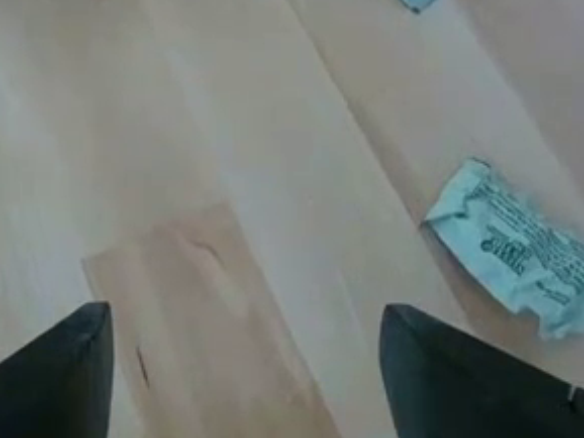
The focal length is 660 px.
- In this picture, how far from the camera is the surface at x=437, y=57? (in cm) Format: JSON
- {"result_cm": 20.2}
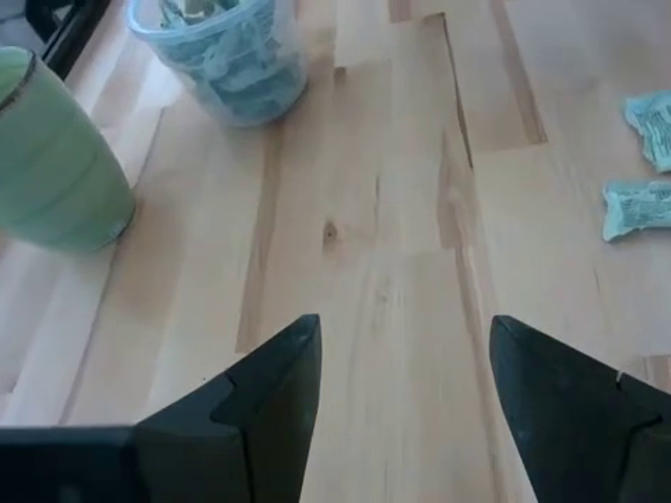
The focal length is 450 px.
- In this picture, how far from the camera is the surface at x=34, y=355? (in cm) Format: JSON
- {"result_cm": 27.0}
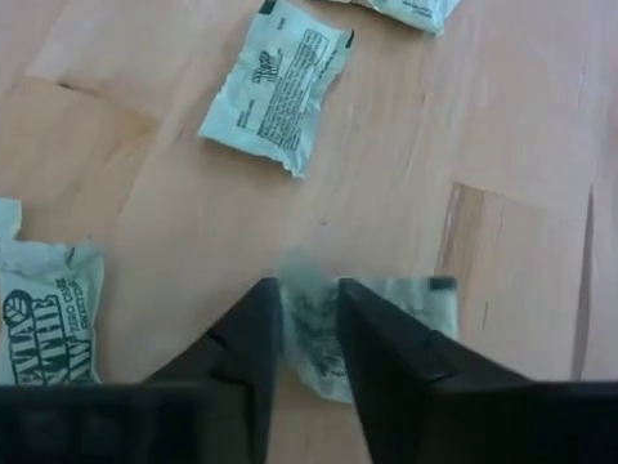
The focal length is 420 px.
- In this picture, how far from the camera is the surface at x=489, y=307? (in cm) Format: JSON
- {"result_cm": 12.1}
